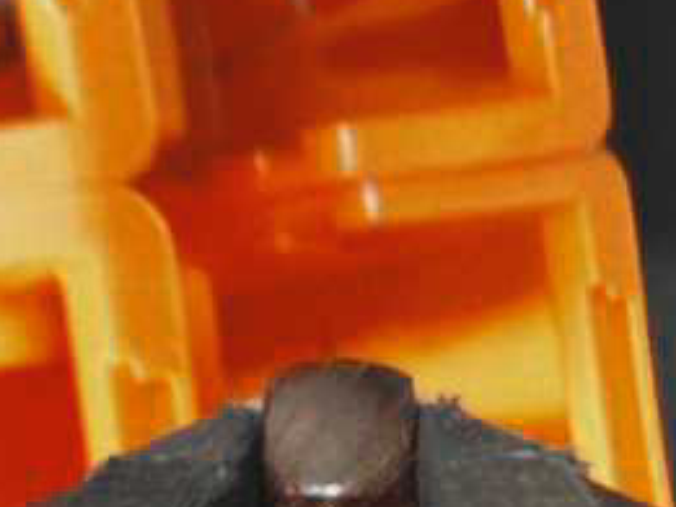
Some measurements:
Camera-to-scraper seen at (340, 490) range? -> 5.9 inches or so.
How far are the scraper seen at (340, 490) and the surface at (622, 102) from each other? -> Close to 14.7 inches.
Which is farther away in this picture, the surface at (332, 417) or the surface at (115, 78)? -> I'd go with the surface at (115, 78).
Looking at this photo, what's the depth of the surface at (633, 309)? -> I'd say 13.2 inches.
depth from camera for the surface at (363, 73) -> Looks like 15.8 inches.
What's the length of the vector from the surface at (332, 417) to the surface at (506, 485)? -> Roughly 1.5 inches.
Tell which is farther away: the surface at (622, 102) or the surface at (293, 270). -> Probably the surface at (622, 102).
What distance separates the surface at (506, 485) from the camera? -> I'd estimate 4.7 inches.
